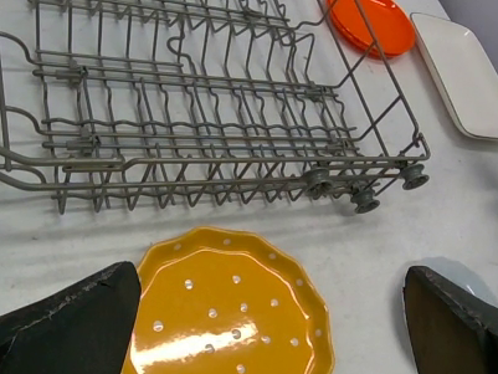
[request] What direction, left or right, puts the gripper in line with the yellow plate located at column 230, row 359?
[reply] Hmm, left.
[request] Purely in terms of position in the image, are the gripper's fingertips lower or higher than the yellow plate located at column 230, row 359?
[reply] In the image, the gripper's fingertips appear higher than the yellow plate located at column 230, row 359.
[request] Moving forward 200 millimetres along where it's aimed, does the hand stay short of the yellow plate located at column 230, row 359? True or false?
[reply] false
